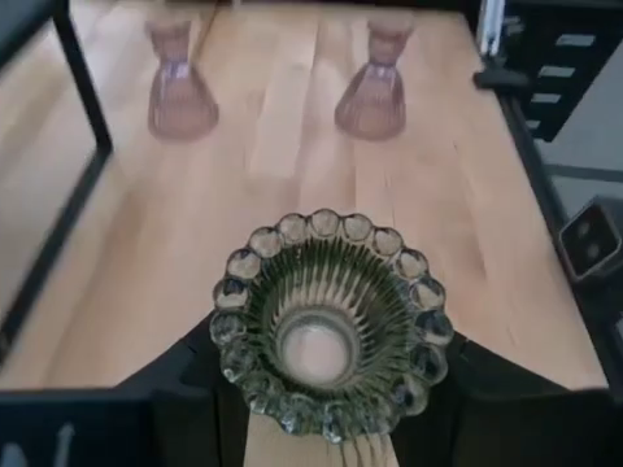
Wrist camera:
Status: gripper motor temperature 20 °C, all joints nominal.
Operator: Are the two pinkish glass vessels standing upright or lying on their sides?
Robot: They are both standing upright.
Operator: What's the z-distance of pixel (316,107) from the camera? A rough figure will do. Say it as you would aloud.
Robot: forty-two centimetres
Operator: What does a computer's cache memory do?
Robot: It keeps frequently used data close to the processor so it can be accessed faster.
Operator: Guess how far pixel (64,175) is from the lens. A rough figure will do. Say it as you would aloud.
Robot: thirty-three centimetres
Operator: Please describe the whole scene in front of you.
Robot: A greenish clear glass dish with a beaded rim and ribbed sides is close to the camera, between the dark jaws of the gripper. Beyond it, two pinkish ribbed glass vessels with narrow waists stand on a light wooden surface. Dark bars and other dark equipment are visible around the edges.
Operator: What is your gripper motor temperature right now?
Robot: The gripper motor temperature is 20 °C.
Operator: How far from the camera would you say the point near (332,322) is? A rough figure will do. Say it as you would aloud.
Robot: eight centimetres
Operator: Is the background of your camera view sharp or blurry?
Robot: Somewhat blurry.
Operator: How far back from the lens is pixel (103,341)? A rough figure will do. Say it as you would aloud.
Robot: twenty-five centimetres
